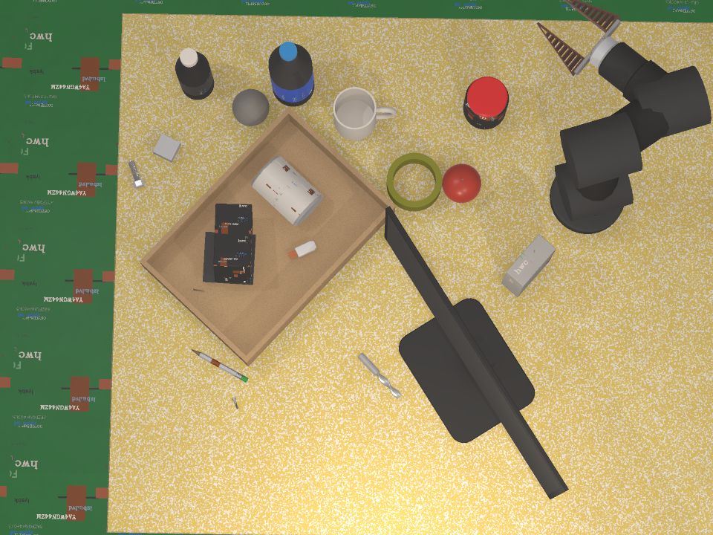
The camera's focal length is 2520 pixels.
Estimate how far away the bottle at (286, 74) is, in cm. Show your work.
Real size: about 7.3 cm
Edge pixels: (270, 77), (312, 71)
Size in pixels = sqrt((312 - 270)^2 + (77 - 71)^2) = 42 px
Depth = focal length * real size / size in pixels = 2520 * 7.3 / 42 = 438.0 cm
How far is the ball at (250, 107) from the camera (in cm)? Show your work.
Real size: about 6.5 cm
Edge pixels: (232, 107), (269, 107)
Size in pixels = 269 - 232 = 37 px
Depth = focal length * real size / size in pixels = 2520 * 6.5 / 37 = 442.7 cm
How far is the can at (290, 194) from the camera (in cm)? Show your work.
Real size: about 11.7 cm
Edge pixels: (262, 168), (311, 213)
Size in pixels = sqrt((311 - 262)^2 + (213 - 168)^2) = 67 px
Depth = focal length * real size / size in pixels = 2520 * 11.7 / 67 = 440.1 cm
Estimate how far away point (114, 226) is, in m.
5.402
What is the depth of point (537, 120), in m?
4.531
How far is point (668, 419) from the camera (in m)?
4.461
